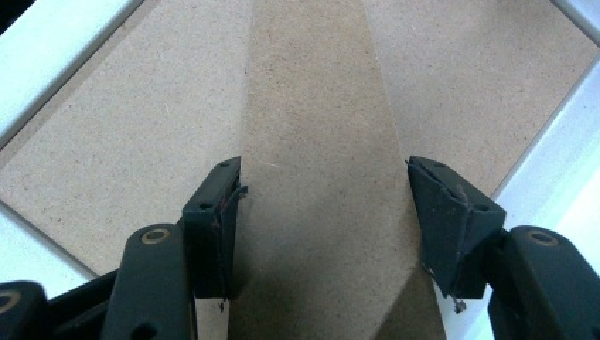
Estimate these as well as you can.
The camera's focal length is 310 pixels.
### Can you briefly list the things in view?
Gripper jaws, a flat board, pale edging strips

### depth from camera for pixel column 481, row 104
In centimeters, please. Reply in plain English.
About 15.8cm from the camera.

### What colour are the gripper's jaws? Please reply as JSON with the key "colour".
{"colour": "black"}

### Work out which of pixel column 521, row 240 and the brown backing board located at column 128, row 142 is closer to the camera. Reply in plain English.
pixel column 521, row 240

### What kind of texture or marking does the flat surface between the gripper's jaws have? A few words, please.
Fine speckles, like fibreboard

